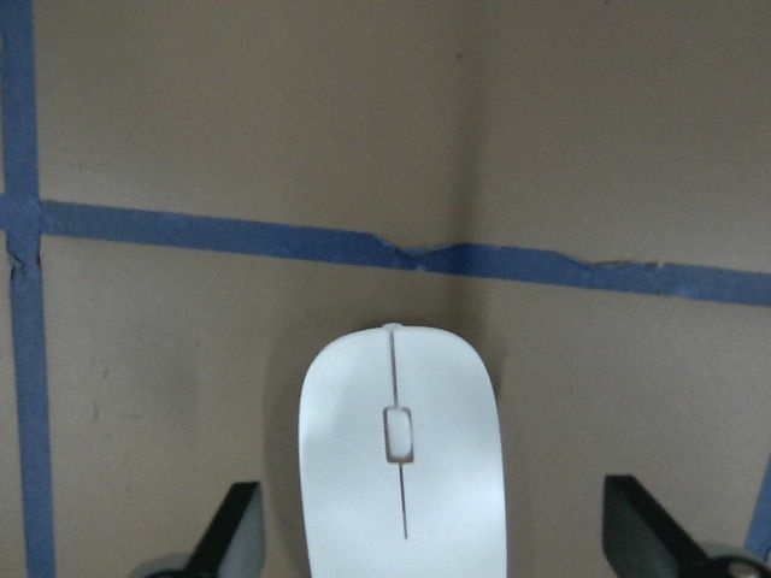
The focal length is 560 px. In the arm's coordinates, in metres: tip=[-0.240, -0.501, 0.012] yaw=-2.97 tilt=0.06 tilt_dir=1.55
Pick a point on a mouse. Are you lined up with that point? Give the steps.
Mouse: pixel (402, 493)
Where the gripper would land: (429, 490)
Gap right in the image ≈ -0.008 m
Gap up in the image ≈ 0.003 m
Image right, in the arm's axes = (cos(yaw), sin(yaw)) = (cos(-2.97), sin(-2.97)) = (-0.985, -0.171)
Image up, in the arm's axes = (-sin(yaw), cos(yaw)) = (0.171, -0.985)
Move = gap right × image right + gap up × image up = -0.008 × (-0.985, -0.171) + 0.003 × (0.171, -0.985) = (0.008, -0.002) m
New position = tip + move = (-0.240, -0.501) + (0.008, -0.002) = (-0.232, -0.503) m
Length of the move = √(0.008² + (-0.002)²) = 0.008 m
Lined up (within 0.02 m)? 0.008 < 0.02, so yes
